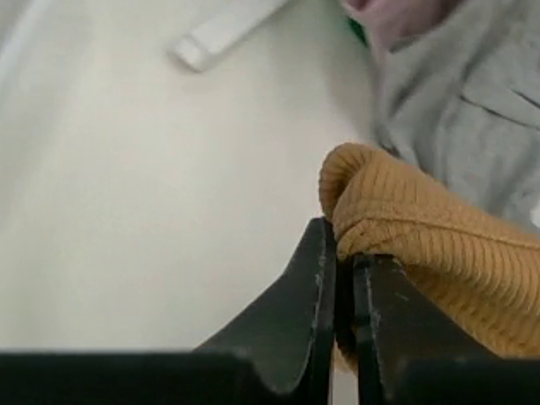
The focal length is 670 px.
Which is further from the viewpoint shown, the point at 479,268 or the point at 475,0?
the point at 475,0

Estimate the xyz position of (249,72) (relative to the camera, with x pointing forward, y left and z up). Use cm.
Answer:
(58.8, 1.7, 11.4)

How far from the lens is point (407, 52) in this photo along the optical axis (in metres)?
0.48

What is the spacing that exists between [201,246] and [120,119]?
0.396ft

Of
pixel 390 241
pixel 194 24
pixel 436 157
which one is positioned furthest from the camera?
pixel 194 24

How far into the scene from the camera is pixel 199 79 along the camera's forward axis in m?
0.57

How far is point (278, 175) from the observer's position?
1.813 ft

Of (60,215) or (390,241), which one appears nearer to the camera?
(390,241)

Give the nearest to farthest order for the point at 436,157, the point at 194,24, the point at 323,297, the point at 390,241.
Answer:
the point at 323,297 → the point at 390,241 → the point at 436,157 → the point at 194,24

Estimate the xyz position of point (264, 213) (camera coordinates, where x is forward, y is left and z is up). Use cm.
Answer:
(53.6, 0.3, -0.8)

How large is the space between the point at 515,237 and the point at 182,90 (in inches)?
17.94

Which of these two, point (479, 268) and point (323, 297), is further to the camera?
point (479, 268)

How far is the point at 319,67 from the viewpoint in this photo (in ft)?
2.00

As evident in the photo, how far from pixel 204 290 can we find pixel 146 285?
4.1 cm

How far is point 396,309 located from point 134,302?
0.41m

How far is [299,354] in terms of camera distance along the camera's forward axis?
3.12 inches

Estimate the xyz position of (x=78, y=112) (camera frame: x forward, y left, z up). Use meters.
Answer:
(0.533, 0.146, 0.070)

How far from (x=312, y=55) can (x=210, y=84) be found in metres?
0.10

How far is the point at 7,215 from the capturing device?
1.601ft

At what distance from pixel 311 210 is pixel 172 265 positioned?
0.12 meters

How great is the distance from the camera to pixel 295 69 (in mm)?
601

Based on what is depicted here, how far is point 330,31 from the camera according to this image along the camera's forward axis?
2.066ft

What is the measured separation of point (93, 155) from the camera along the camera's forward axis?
0.52 metres
